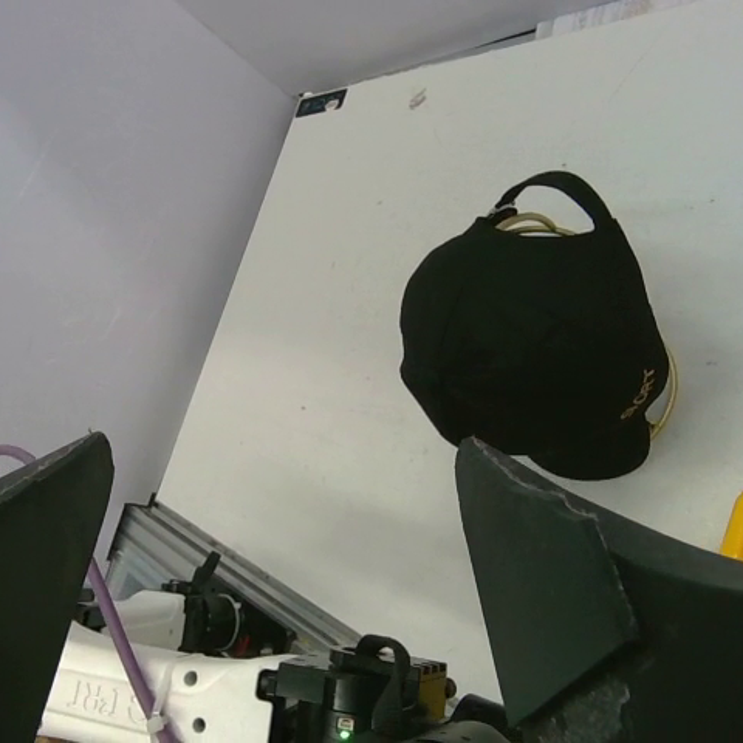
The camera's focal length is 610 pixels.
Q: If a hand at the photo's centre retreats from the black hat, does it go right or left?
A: Left
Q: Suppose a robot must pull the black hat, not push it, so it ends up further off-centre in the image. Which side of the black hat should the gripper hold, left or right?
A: Right
